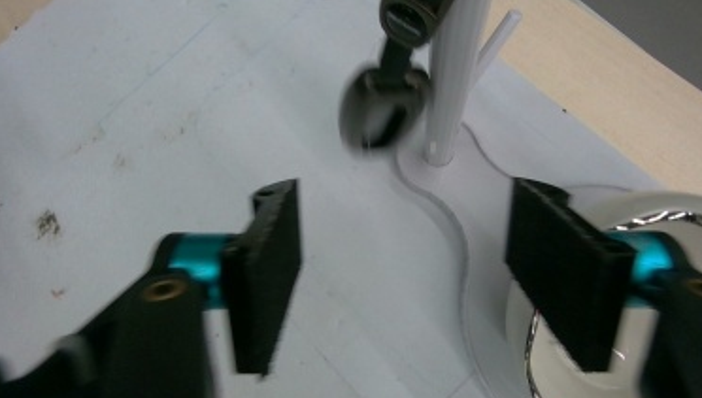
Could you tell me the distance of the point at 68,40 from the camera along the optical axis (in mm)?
368

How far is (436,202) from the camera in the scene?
0.28 m

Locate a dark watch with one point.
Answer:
[385, 100]

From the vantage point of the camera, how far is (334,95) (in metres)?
0.32

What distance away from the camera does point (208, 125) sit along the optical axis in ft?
1.07

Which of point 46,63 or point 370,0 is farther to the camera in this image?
point 46,63

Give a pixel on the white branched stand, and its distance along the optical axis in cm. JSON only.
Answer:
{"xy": [453, 72], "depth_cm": 17.6}

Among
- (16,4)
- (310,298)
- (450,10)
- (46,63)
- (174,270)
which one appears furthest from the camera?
(16,4)

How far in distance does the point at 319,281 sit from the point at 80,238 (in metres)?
0.19

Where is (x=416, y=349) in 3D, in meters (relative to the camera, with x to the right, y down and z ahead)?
(0.042, 0.098, 0.266)

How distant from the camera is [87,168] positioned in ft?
1.09

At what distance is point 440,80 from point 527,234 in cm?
10.5

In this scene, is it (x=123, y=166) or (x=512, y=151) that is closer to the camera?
(x=512, y=151)

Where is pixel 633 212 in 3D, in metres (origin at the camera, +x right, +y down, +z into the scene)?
(0.118, 0.006, 0.168)

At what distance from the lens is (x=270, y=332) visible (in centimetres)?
8.3

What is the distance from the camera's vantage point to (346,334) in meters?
0.27

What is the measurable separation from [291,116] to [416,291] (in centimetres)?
16.1

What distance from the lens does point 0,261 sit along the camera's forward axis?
325mm

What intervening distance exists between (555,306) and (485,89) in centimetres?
24.4
